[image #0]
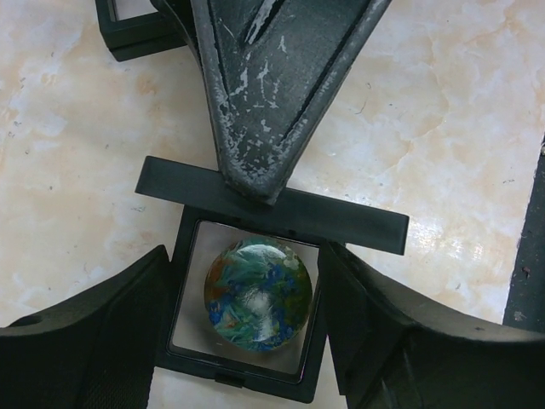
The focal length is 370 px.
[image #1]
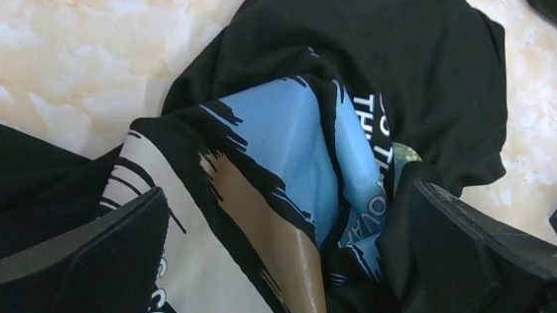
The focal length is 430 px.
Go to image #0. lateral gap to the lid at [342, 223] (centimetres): right by 2.3
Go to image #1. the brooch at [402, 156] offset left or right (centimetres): right by 6.3
